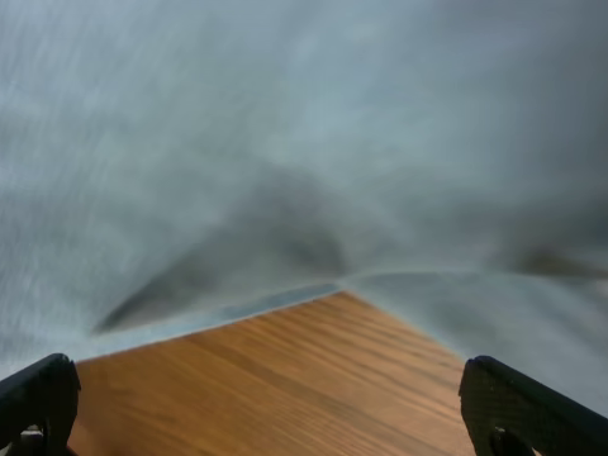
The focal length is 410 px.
Operator: please estimate depth for pixel (245,351)
[A] 11.2 cm [B] 6.3 cm [C] 19.8 cm
Robot: [C]
Operator: So how far away from us is pixel (293,326) in this picture?
[A] 9.6 cm [B] 5.2 cm [C] 17.4 cm
Robot: [C]
Operator: Need the farther of pixel (341,284) and pixel (23,417) from the camera.
[A] pixel (341,284) [B] pixel (23,417)
Robot: [A]
Operator: closest to cam between pixel (29,376) and pixel (357,370)?
[A] pixel (357,370) [B] pixel (29,376)
Robot: [B]
